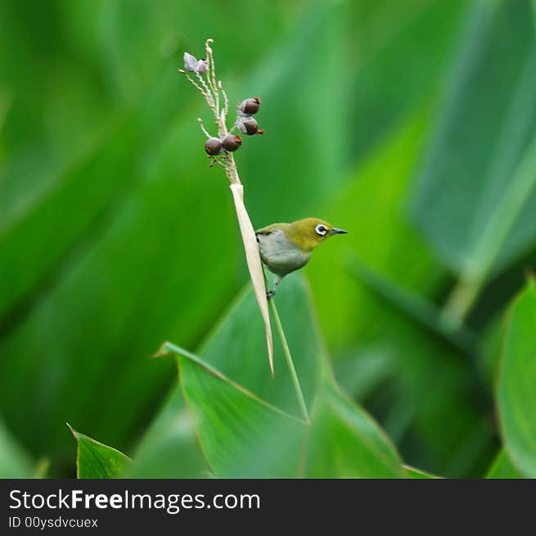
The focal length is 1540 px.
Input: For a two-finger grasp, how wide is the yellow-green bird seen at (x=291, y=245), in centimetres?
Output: 3.3
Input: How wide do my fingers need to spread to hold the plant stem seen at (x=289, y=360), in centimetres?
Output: 0.4
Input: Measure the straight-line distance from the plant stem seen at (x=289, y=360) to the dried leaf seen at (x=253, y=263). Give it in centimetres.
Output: 11.4
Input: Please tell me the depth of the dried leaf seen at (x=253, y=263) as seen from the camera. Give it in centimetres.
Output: 99.6
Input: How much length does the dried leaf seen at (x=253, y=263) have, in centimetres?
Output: 12.6
